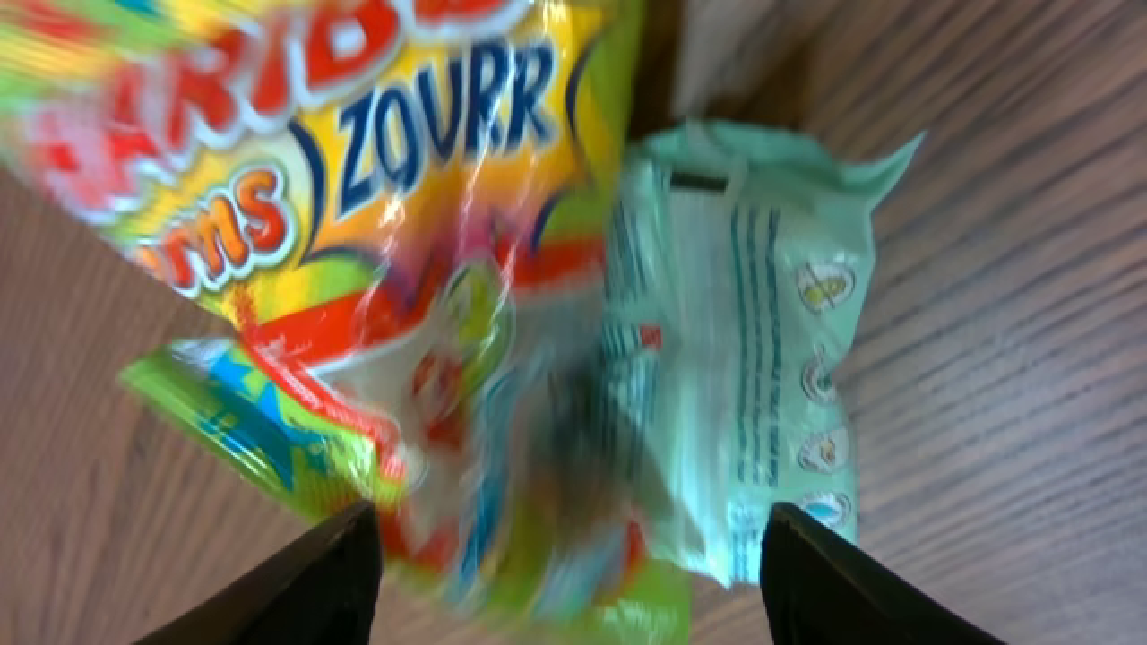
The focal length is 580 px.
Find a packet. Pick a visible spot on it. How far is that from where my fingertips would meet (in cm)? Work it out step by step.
Where the fingertips would meet: pixel (567, 533), depth ~ 9.5 cm
Packet: pixel (742, 251), depth ~ 10.8 cm
Forward = object depth - fingertip depth = 10.8 - 9.5 = 1.3 cm
Right of the fingertips ~ 3.2 cm
Down from the fingertips ~ -4.8 cm
Total distance = sqrt(forward**2 + right**2 + down**2) = sqrt(1.3**2 + 3.2**2 + (-4.8)**2) = 5.9 cm
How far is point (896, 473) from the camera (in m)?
0.16
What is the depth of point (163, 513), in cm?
25.2
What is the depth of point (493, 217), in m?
0.10
